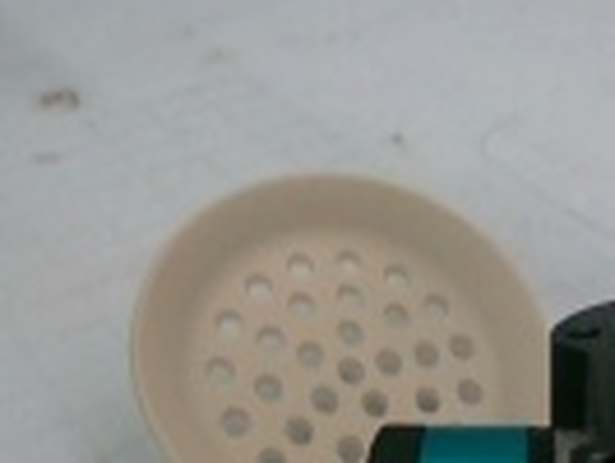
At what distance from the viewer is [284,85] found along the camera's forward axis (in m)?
0.465

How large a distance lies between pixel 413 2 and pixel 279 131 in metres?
0.150

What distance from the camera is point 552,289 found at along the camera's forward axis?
1.013ft

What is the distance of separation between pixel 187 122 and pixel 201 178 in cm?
5.1

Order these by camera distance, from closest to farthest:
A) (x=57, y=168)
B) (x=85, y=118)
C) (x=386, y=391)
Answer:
1. (x=386, y=391)
2. (x=57, y=168)
3. (x=85, y=118)

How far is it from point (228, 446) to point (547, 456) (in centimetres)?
15.8

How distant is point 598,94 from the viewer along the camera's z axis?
42.2 cm

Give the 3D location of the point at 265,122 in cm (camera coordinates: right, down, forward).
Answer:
(-1.4, -4.3, 43.3)

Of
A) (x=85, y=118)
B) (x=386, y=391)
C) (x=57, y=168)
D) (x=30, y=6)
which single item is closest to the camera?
(x=386, y=391)

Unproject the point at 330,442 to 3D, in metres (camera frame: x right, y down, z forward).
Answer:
(0.006, 0.050, 0.238)

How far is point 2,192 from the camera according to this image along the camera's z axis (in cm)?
41.0

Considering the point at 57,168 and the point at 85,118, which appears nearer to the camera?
the point at 57,168

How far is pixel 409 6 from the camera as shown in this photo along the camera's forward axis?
532 mm

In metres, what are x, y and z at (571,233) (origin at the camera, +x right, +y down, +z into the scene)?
(0.089, 0.000, 0.334)

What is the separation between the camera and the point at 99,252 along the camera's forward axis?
1.188ft

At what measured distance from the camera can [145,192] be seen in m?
0.396

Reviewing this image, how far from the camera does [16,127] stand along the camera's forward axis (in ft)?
1.498

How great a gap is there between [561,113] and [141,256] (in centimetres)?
17.7

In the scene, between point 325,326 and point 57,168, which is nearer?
point 325,326

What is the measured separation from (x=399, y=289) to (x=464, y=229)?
23 millimetres

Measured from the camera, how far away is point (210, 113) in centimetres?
44.8

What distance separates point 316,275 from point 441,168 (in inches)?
5.43

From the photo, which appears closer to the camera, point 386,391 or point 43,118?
point 386,391
